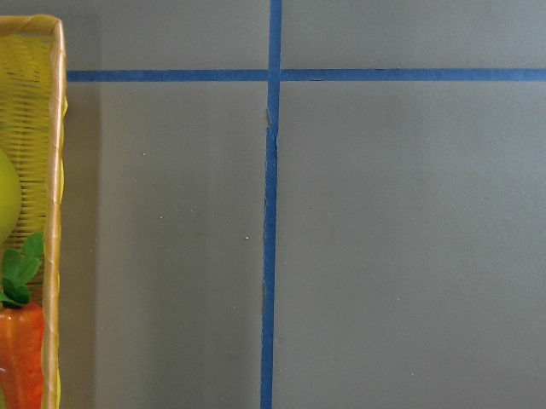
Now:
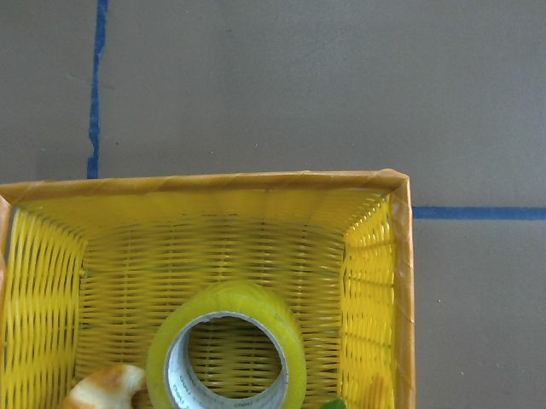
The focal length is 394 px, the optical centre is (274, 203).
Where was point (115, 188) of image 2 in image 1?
out of view
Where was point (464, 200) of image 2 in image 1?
[169, 64]
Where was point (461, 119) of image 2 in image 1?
out of view
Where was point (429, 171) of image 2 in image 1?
[140, 38]
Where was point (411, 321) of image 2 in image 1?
[56, 147]
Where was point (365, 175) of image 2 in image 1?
[21, 20]
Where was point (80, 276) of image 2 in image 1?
out of view
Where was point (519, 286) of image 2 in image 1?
[214, 141]
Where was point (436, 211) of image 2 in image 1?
[144, 74]
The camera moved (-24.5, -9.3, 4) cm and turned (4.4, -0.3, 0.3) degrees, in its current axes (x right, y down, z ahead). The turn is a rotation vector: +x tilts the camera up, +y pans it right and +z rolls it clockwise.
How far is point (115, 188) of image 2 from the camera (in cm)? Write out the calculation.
Match in image 1: out of view, so can't triangulate
Depth by eye: about 26.7 cm
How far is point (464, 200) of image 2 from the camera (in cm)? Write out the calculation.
Match in image 1: (169, 64)
Lens distortion: small
Without the rotation = (169, 64) rotated by (-4.4, 0.3, -0.3) degrees = (173, 98)
Parallax in x = 173 - 464 = -291 px
Pixels from centre = 173 - 274 = -101 px
Depth = (focal length * move right - pixels from centre * move ahead) / parallax = (394 * (-24.5) - (-101) * 4) / (-291) = (-9653 - (-404)) / (-291) = -9249 / (-291) = 31.8 cm
